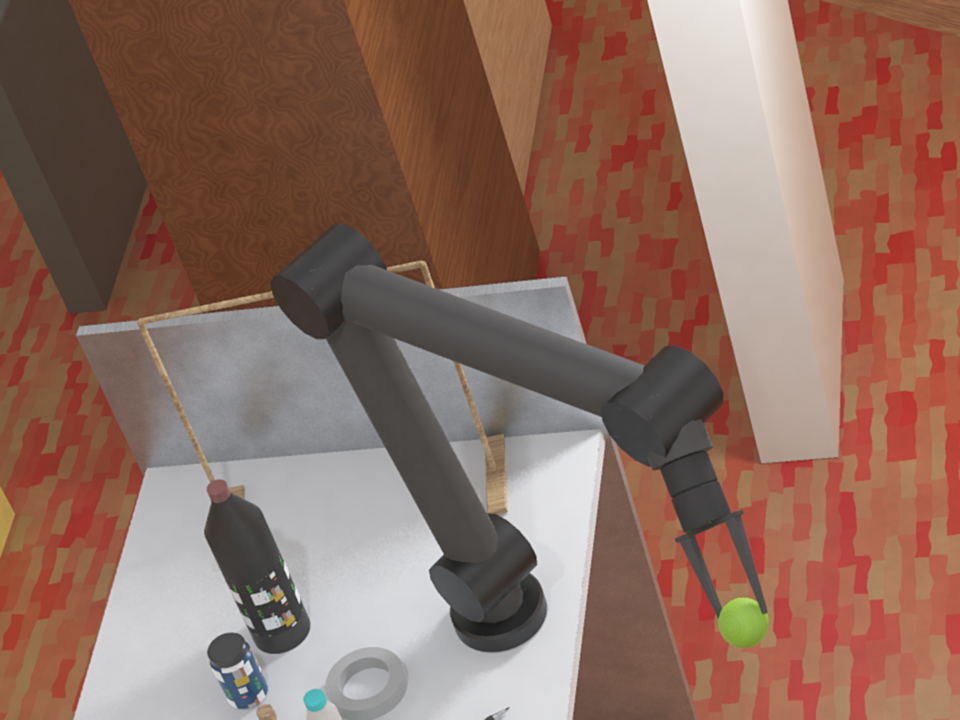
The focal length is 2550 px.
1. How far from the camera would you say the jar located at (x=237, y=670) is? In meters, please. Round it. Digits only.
3.6
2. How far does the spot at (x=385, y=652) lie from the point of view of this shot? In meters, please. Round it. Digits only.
3.6
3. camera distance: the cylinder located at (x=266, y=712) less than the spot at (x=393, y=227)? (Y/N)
Y
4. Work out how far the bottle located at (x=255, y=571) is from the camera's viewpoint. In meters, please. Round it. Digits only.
3.6
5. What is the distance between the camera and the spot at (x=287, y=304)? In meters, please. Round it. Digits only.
3.3
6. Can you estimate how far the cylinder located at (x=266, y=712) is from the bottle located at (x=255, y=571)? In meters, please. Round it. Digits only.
0.2
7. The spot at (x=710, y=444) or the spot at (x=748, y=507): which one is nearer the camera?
spot at (x=710, y=444)
